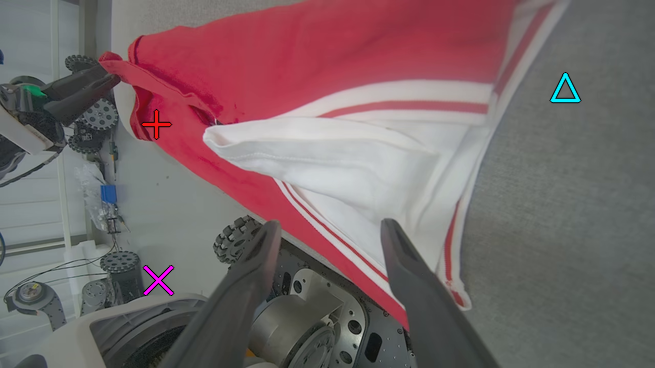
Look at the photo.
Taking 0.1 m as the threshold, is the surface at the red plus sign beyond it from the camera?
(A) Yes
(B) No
(A) Yes
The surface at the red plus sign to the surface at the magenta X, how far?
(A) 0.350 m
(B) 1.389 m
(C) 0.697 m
(B) 1.389 m
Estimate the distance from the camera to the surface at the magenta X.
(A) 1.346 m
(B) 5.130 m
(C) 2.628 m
(A) 1.346 m
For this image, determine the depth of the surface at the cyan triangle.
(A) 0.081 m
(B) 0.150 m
(A) 0.081 m
